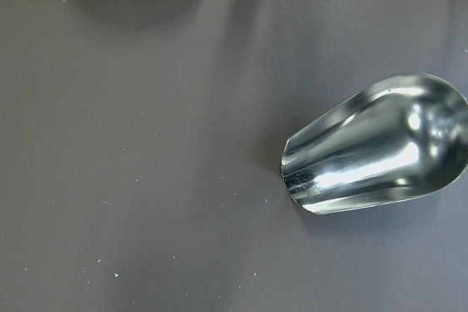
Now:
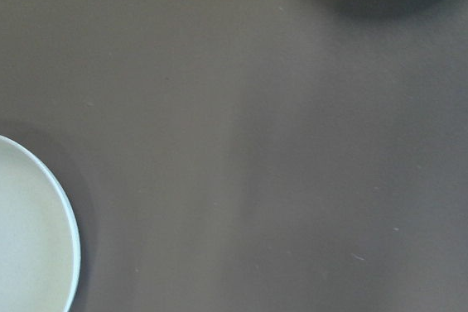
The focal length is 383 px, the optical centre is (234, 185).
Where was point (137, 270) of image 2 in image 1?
out of view
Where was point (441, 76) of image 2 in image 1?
[172, 70]
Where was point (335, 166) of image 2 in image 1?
[95, 134]
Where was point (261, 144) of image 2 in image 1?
[37, 116]
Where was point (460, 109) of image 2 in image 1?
[184, 94]
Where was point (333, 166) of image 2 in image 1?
[93, 134]
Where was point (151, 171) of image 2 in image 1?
out of view
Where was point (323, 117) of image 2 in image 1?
[87, 97]
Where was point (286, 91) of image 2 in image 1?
[59, 75]
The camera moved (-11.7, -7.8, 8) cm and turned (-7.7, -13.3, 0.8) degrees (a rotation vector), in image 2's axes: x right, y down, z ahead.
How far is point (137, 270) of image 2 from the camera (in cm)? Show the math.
Same point in image 1: out of view, so can't triangulate
Depth: about 31.6 cm
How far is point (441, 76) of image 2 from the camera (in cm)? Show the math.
Same point in image 1: (172, 70)
Lens distortion: small
Without the rotation = (172, 70) rotated by (7.7, 13.3, -0.8) degrees = (259, 13)
Shift in x = 259 - 441 = -182 px
Pixels from centre = 259 - 234 = 25 px
Depth = (focal length * move right - pixels from centre * move ahead) / shift = (383 * (-11.7) - 25 * 8) / (-182) = (-4481.1 - 200) / (-182) = -4681.1 / (-182) = 25.7 cm
